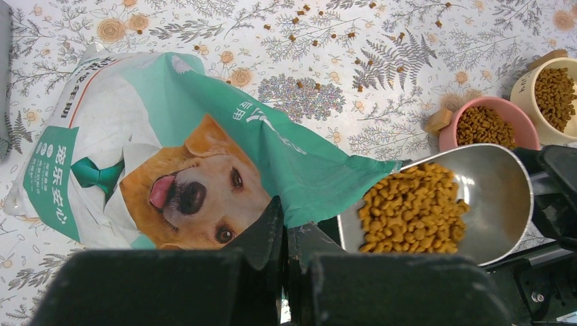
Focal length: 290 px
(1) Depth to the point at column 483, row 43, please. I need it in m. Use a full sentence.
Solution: In camera coordinates, the point at column 483, row 43 has a depth of 0.487 metres.
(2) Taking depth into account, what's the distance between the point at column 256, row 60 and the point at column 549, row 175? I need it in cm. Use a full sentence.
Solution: distance from the point at column 256, row 60 to the point at column 549, row 175 is roughly 37.4 centimetres
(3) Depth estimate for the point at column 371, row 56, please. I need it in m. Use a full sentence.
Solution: Measured from the camera, the point at column 371, row 56 is 0.463 metres away.
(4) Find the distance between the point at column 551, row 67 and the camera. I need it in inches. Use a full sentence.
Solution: From where the picture was taken, the point at column 551, row 67 is about 17.6 inches away.
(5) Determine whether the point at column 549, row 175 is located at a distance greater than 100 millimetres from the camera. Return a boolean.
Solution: True
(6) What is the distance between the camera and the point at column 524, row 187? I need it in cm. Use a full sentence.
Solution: The depth of the point at column 524, row 187 is 19.6 centimetres.
